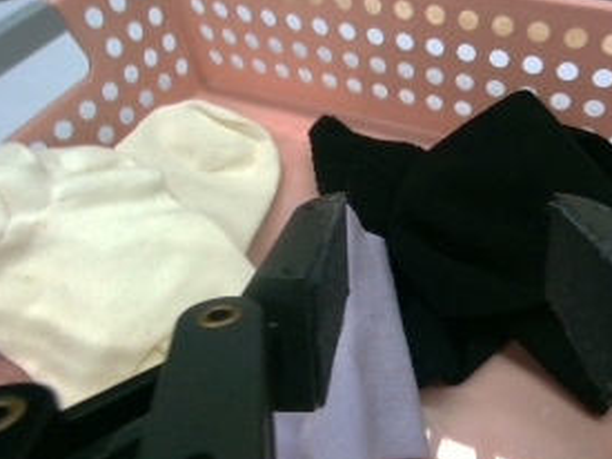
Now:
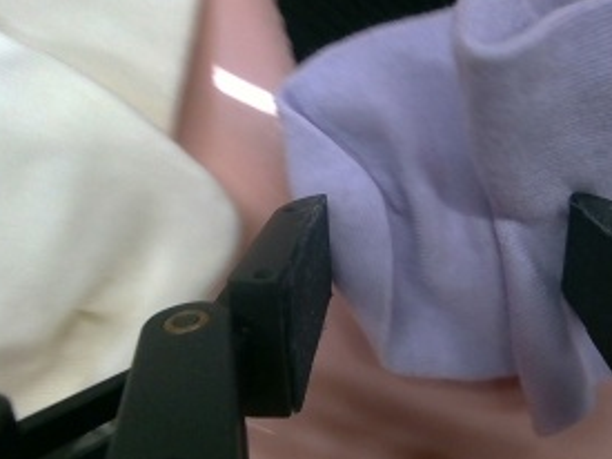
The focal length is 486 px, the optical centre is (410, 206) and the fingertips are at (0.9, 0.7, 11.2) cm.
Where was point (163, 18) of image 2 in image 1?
[254, 202]
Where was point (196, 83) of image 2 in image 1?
[263, 234]
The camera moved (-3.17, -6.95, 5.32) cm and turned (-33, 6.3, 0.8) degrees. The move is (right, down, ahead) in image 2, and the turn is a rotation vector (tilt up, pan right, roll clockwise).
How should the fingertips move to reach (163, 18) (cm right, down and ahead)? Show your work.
Same point in image 1: (254, 202)
Lens distortion: small
With the camera's turn undone = (254, 202) rotated by (33, -6.3, -0.8) degrees = (150, -121)
Parallax in y = -121 − 18 = -139 px
Pixels from centre = -121 − 206 = -327 px
Depth = (focal length × move down − pixels from centre × move ahead) ÷ parallax = (486 × (-6.95) − (-327) × 5.32) ÷ (-139) = (-3377.7 − (-1739.64)) ÷ (-139) = -1638.06 ÷ (-139) = 11.8 cm
Right of the camera = (x − centre x) × depth ÷ focal length = (163 − 410) × 11.8 ÷ 486 = -6.0 cm
Down from the camera = (y − centre y) × depth ÷ focal length = (18 − 206) × 11.8 ÷ 486 = -4.6 cm
Offset = (right, down, depth) − fingertips = (-6.0, -4.6, 11.8) − (0.9, 0.7, 11.2) = (-6.9, -5.3, 0.6) cm
Would closing now pinch that exact spot? no
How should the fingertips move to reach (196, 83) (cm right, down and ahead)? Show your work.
Same point in image 1: (263, 234)
Lens distortion: small
With the camera's turn undone = (263, 234) rotated by (33, -6.3, -0.8) degrees = (171, -74)
Parallax in y = -74 − 83 = -157 px
Pixels from centre = -74 − 206 = -280 px
Depth = (focal length × move down − pixels from centre × move ahead) ÷ parallax = (486 × (-6.95) − (-280) × 5.32) ÷ (-157) = (-3377.7 − (-1489.6)) ÷ (-157) = -1888.1 ÷ (-157) = 12.0 cm
Right of the camera = (x − centre x) × depth ÷ focal length = (196 − 410) × 12.0 ÷ 486 = -5.3 cm
Down from the camera = (y − centre y) × depth ÷ focal length = (83 − 206) × 12.0 ÷ 486 = -3.0 cm
Offset = (right, down, depth) − fingertips = (-5.3, -3.0, 12.0) − (0.9, 0.7, 11.2) = (-6.2, -3.7, 0.8) cm
Would closing now pinch that exact spot? no
